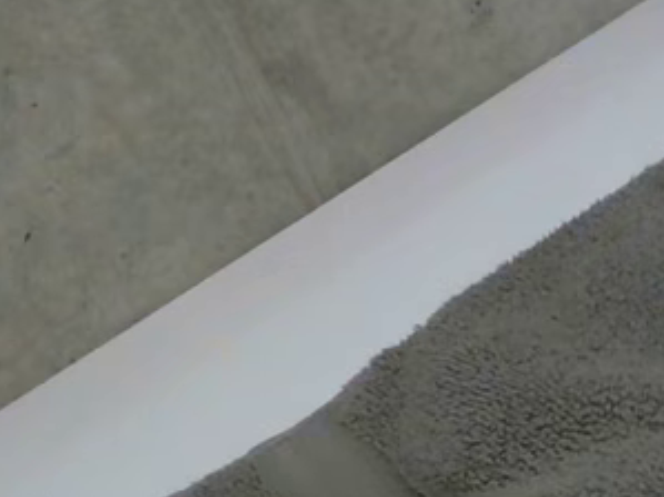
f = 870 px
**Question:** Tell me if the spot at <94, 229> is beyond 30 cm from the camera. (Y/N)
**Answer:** Y

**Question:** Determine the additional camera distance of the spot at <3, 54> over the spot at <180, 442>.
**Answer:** roughly 18.1 cm

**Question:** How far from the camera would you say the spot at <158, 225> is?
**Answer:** roughly 66.8 cm

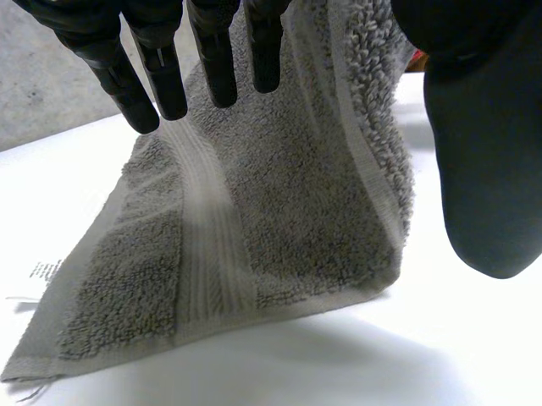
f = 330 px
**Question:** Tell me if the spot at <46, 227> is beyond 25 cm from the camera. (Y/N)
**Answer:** Y

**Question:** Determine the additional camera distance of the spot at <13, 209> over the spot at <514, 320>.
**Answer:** roughly 17.9 cm

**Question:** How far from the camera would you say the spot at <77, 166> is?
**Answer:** roughly 46.9 cm

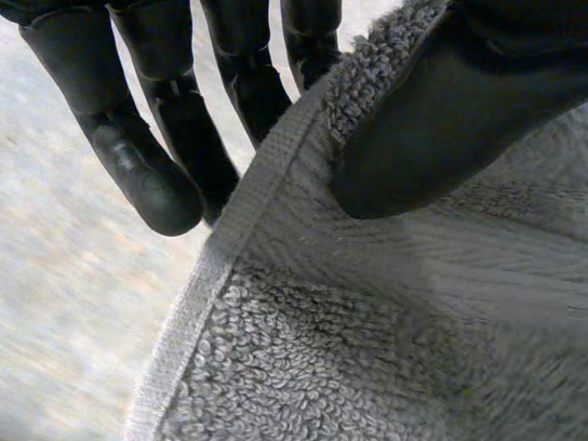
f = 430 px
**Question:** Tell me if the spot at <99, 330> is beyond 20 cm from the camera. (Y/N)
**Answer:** Y

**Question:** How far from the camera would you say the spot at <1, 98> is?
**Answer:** roughly 49.8 cm

